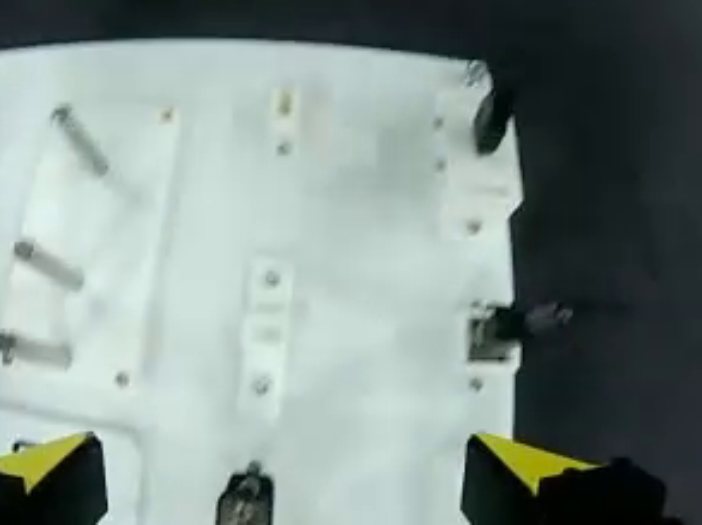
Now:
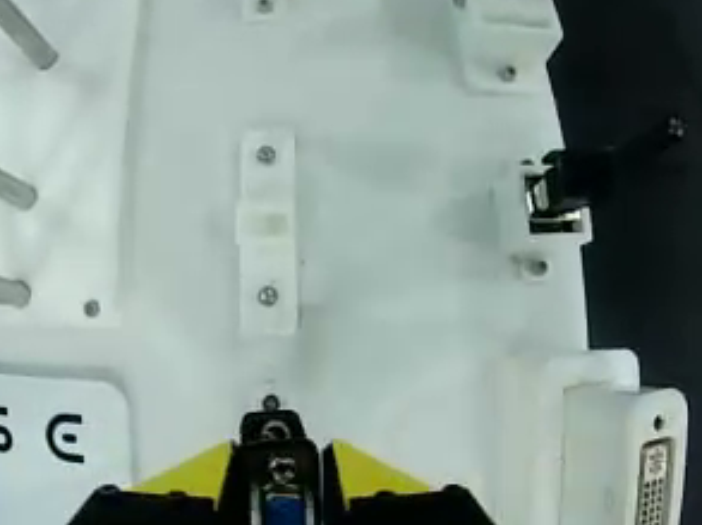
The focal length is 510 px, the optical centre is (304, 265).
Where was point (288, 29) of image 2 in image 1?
[301, 171]
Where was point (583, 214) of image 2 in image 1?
[514, 351]
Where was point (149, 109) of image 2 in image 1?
[182, 224]
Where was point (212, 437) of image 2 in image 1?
[205, 488]
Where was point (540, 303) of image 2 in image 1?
[474, 412]
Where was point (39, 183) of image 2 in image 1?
[86, 274]
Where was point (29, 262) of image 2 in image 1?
[72, 335]
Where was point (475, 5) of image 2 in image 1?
[453, 173]
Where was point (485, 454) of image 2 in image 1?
[417, 521]
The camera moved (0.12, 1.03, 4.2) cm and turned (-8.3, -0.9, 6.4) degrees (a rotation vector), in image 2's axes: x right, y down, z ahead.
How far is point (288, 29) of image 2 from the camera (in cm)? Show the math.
Same point in image 1: (301, 171)
Lens distortion: too large to triangulate
Estimated depth ~ 15.2 cm
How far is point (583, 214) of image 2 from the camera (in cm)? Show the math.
Same point in image 1: (514, 351)
Lens distortion: too large to triangulate
Estimated depth ~ 12.0 cm
